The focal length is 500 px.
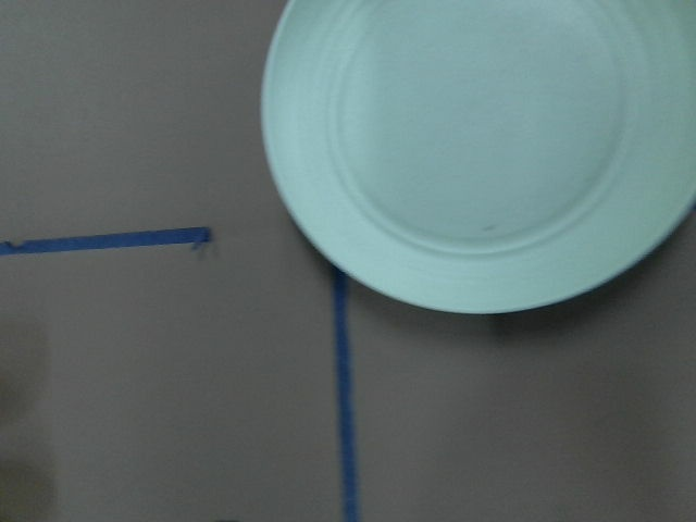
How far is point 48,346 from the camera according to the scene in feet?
1.219

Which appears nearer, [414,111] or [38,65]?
[414,111]

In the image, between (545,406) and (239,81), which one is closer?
(545,406)

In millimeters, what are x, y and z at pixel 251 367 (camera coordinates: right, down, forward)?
(-62, 68, 319)

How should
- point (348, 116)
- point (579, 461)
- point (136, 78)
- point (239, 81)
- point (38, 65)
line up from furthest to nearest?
point (38, 65) → point (136, 78) → point (239, 81) → point (348, 116) → point (579, 461)

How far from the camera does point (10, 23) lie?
399 millimetres

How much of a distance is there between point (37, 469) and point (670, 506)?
0.409 metres

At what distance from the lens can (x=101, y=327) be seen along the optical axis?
14.03 inches

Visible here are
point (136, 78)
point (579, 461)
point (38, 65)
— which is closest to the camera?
point (579, 461)

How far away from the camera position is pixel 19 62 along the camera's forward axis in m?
0.393

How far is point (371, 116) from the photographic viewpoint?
29.4 centimetres

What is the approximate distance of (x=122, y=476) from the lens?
0.346 metres

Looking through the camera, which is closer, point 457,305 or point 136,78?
point 457,305

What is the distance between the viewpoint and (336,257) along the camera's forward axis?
0.284 meters

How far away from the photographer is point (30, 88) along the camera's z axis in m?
0.388

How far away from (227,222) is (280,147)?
0.066 meters

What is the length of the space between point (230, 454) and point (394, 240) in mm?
173

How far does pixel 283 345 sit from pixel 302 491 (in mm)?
88

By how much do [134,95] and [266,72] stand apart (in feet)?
0.406

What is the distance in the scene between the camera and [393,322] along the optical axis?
29.1cm

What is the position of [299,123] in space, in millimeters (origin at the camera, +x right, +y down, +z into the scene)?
(-30, -81, 299)

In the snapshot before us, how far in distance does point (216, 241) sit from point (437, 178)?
14.8 centimetres

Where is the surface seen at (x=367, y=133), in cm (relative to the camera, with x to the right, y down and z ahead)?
(1.0, -7.4, 29.5)
